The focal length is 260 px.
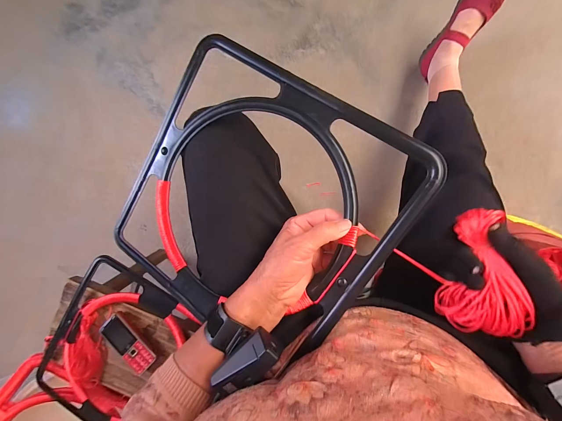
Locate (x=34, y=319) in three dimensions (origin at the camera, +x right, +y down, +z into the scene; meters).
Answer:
(-1.383, 0.614, 1.453)

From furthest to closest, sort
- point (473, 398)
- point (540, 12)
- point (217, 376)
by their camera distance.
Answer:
point (540, 12)
point (217, 376)
point (473, 398)

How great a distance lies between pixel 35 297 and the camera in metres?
1.484

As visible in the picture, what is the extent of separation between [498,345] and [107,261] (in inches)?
27.19

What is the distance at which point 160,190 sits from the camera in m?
0.367

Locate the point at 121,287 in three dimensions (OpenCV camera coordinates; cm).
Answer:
(-40.8, 19.7, 66.5)

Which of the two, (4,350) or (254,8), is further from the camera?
(4,350)

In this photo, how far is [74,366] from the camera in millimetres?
554

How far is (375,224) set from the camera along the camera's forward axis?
0.775 metres

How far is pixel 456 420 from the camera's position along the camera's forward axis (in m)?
0.176

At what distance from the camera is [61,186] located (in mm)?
1047

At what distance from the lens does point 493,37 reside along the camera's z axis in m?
0.711

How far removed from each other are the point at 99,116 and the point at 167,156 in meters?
0.803

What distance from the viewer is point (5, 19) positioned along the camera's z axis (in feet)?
3.725

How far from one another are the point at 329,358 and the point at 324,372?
1.6cm

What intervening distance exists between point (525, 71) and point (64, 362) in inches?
55.06

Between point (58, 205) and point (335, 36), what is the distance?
1.279 m

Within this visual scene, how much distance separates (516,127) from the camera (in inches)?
29.28

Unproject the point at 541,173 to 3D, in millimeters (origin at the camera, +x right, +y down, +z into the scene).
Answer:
(735, -104, 733)

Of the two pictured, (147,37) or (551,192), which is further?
(147,37)

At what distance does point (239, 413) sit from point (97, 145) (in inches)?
42.51

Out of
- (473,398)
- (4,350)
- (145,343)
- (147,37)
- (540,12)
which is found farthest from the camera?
(4,350)

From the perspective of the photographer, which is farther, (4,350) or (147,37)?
(4,350)
